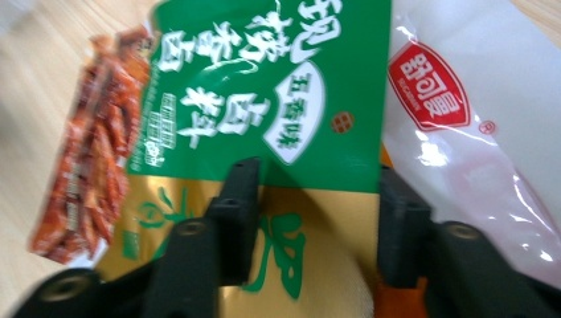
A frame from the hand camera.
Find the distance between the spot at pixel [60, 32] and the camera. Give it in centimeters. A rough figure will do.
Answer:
It's roughly 23 centimeters from the lens.
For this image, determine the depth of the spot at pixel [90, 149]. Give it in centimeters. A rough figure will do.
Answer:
Somewhere near 18 centimeters.
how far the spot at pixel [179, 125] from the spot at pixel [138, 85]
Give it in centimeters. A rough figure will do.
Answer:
5 centimeters or so.
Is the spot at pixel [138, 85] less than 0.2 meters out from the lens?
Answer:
yes
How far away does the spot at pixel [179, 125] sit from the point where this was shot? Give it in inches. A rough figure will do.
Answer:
Roughly 5 inches.
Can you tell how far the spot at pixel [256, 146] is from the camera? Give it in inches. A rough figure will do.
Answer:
4 inches or so.
